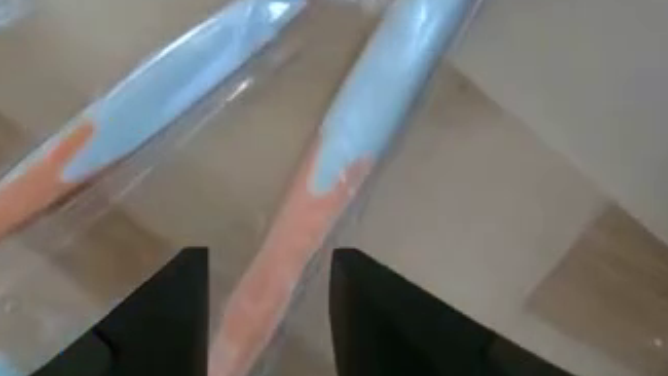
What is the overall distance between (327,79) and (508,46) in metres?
0.04

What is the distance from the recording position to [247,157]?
0.14 m

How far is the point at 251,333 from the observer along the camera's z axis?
147 mm

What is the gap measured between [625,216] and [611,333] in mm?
27

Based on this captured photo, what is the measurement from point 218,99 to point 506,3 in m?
0.06

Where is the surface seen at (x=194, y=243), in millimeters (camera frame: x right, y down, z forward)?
(-30, 12, 142)

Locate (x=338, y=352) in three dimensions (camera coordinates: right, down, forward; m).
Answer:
(0.000, 0.025, 0.104)

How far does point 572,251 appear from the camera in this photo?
16.0 centimetres

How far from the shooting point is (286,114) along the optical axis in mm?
142

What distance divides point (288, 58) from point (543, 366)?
0.285ft

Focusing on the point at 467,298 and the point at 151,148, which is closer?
the point at 151,148

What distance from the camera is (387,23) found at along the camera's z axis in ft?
0.47

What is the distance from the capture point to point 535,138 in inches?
6.09

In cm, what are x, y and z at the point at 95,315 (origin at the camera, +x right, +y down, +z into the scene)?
(-5.2, 2.8, 13.9)

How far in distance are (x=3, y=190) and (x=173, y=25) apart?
5.0cm

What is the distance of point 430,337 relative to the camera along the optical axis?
7.8 centimetres

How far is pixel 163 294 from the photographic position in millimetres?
83

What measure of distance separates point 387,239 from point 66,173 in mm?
71

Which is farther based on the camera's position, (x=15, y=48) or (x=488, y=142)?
(x=488, y=142)

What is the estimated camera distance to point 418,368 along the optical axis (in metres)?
0.07
